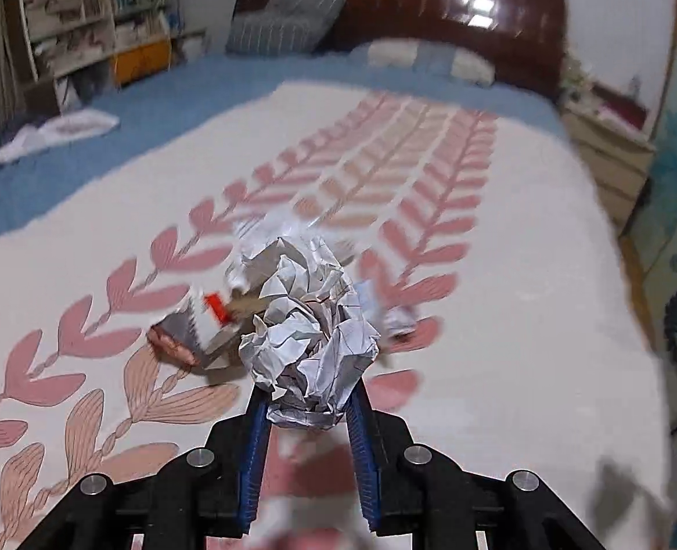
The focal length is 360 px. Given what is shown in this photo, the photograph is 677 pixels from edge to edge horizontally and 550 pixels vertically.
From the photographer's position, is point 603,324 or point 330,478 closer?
point 330,478

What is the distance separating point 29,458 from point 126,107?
3.819ft

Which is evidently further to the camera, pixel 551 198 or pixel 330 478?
pixel 551 198

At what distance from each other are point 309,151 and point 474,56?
4.041 feet

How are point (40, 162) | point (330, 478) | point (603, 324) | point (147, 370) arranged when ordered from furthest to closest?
point (40, 162) → point (603, 324) → point (147, 370) → point (330, 478)

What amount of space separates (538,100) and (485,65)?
26.7 cm

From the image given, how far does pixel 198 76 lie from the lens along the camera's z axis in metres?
1.202

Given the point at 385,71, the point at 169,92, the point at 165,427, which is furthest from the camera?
the point at 385,71

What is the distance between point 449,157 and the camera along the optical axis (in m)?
0.614

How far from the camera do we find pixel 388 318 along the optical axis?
1.053ft

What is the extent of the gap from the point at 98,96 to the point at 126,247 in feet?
5.623

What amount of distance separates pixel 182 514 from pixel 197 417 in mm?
194

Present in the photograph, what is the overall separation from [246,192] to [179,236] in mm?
126

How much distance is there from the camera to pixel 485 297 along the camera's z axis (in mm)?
340

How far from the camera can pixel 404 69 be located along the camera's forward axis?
4.282ft

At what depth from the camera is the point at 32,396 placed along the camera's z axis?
206 mm

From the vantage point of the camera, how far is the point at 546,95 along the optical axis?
132.0 cm

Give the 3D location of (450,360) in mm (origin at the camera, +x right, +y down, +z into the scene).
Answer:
(92, 68, 275)

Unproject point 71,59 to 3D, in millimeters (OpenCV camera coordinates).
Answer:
(-1334, -1182, 1218)

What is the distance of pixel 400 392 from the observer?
0.249 metres

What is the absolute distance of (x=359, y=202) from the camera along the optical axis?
475 millimetres

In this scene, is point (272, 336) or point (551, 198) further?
point (551, 198)

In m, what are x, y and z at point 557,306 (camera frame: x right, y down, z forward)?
(0.232, 0.027, 0.326)
